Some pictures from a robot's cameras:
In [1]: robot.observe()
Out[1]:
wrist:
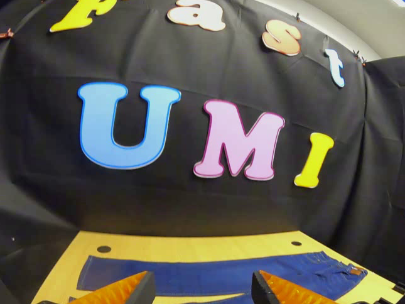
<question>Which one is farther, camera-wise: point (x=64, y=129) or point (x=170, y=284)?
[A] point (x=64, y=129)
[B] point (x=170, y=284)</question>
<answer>[A] point (x=64, y=129)</answer>
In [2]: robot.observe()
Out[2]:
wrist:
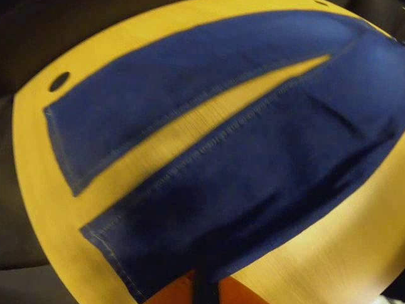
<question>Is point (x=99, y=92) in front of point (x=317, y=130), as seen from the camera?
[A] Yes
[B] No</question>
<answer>[B] No</answer>
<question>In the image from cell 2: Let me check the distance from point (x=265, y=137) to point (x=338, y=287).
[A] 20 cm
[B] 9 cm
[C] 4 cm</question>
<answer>[A] 20 cm</answer>
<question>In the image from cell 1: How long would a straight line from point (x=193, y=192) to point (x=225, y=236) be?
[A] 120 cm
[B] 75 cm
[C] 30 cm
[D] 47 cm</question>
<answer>[C] 30 cm</answer>
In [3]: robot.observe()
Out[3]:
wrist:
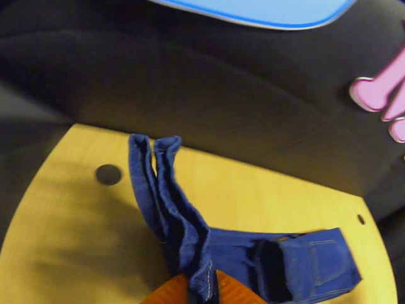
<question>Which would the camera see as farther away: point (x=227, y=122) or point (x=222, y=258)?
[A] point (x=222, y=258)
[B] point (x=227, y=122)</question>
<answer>[B] point (x=227, y=122)</answer>
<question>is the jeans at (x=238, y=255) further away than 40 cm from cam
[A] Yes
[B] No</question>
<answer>[B] No</answer>
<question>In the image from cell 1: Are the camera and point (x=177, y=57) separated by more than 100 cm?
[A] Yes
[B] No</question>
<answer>[B] No</answer>
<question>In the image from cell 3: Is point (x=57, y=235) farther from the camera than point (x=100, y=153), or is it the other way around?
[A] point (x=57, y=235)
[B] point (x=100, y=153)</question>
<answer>[B] point (x=100, y=153)</answer>
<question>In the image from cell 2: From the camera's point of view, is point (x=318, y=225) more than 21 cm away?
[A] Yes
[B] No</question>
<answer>[B] No</answer>
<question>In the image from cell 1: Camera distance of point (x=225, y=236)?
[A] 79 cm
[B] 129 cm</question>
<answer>[A] 79 cm</answer>
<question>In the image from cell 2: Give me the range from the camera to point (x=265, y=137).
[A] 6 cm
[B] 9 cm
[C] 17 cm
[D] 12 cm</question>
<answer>[C] 17 cm</answer>
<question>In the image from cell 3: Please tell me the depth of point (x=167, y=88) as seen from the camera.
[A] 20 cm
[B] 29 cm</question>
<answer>[B] 29 cm</answer>
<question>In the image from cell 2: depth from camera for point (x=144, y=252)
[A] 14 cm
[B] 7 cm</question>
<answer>[A] 14 cm</answer>
